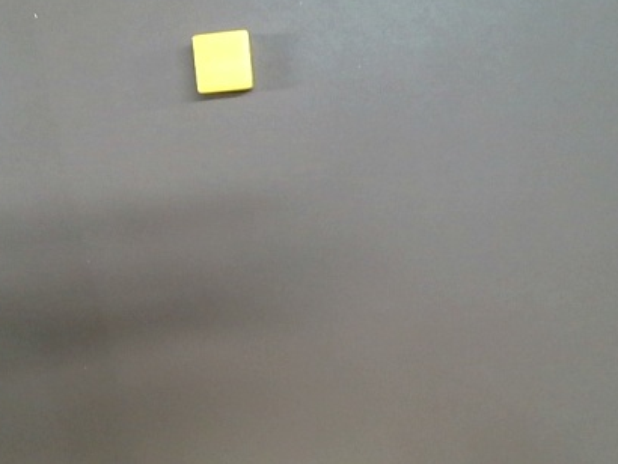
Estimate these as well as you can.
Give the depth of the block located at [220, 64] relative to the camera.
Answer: 53.4 cm
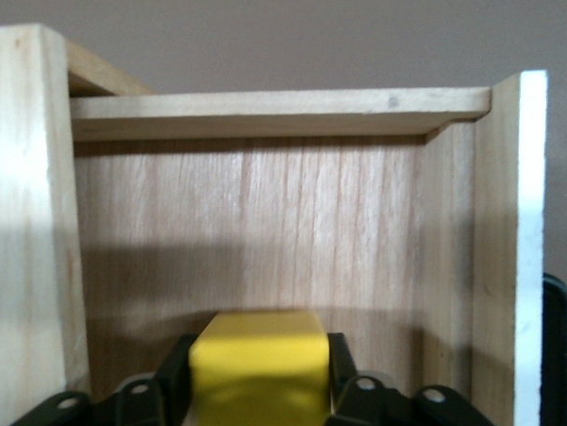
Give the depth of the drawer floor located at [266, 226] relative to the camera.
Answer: 18.9 cm
